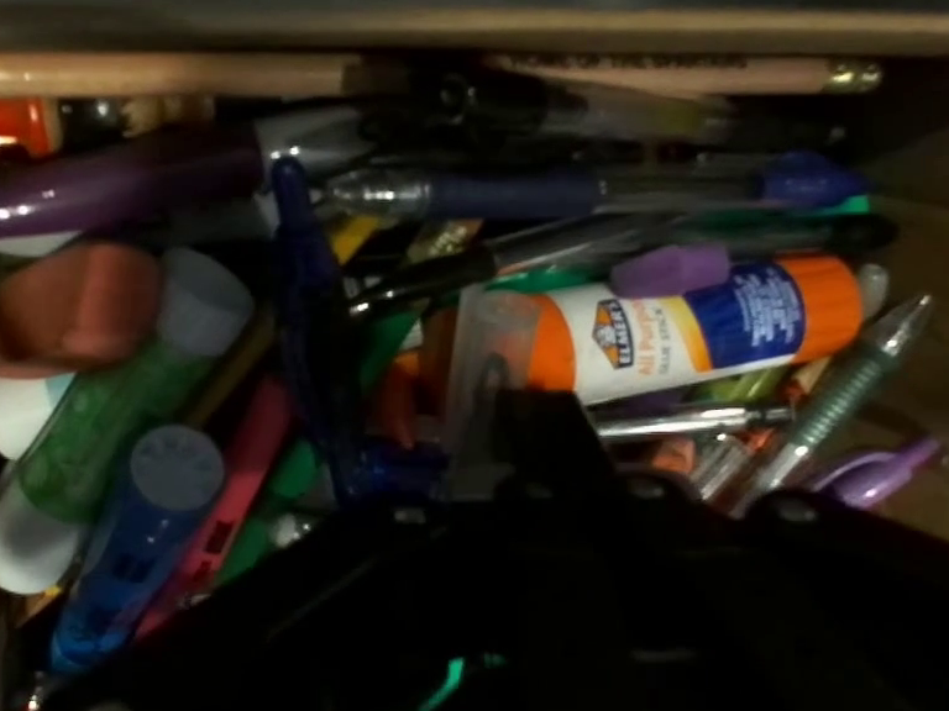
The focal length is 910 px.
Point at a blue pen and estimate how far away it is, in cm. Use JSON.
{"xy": [168, 486], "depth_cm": 15.1}
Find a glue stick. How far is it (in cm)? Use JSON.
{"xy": [619, 347], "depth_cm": 19.2}
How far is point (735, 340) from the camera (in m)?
0.202
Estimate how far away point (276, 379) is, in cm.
17.4
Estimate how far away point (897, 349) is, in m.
0.214
